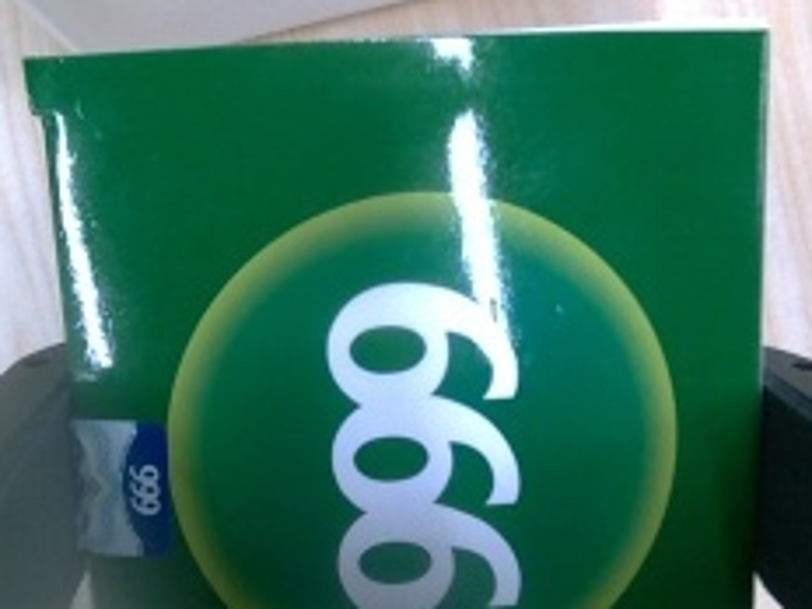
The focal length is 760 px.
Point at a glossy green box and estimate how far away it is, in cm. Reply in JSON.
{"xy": [407, 236], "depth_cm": 7.7}
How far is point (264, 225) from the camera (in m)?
0.078
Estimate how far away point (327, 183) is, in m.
0.077
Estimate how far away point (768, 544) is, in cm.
8.4
